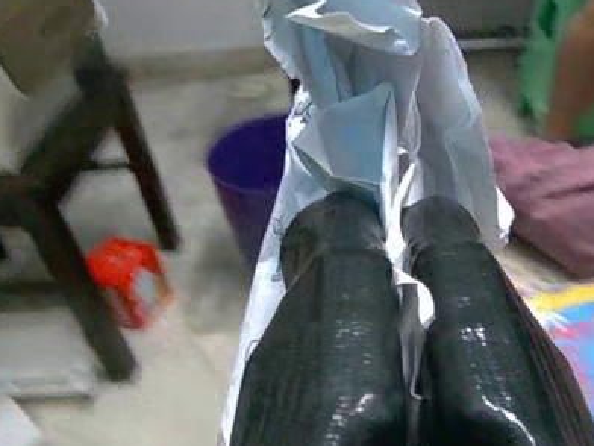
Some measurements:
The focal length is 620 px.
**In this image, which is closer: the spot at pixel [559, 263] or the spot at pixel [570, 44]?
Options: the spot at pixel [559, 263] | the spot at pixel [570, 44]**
the spot at pixel [559, 263]

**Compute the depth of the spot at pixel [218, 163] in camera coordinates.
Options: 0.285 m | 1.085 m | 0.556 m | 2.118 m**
1.085 m

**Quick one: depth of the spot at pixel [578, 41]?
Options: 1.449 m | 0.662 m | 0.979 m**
0.979 m

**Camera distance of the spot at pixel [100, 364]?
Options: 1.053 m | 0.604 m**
1.053 m

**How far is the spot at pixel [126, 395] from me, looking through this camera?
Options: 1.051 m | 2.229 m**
1.051 m

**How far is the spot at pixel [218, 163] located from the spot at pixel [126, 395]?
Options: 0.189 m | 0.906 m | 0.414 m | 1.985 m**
0.414 m

